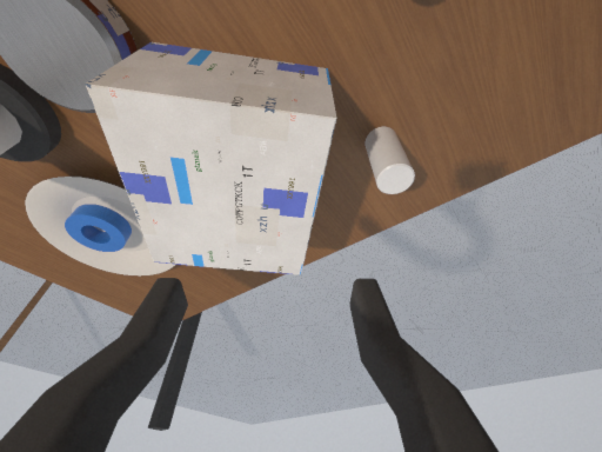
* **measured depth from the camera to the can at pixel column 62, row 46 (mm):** 191
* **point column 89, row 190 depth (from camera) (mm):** 309
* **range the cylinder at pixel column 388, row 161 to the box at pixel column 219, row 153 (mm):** 130
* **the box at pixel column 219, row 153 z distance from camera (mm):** 180
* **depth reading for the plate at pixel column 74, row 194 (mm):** 317
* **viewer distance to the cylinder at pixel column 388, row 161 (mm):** 224
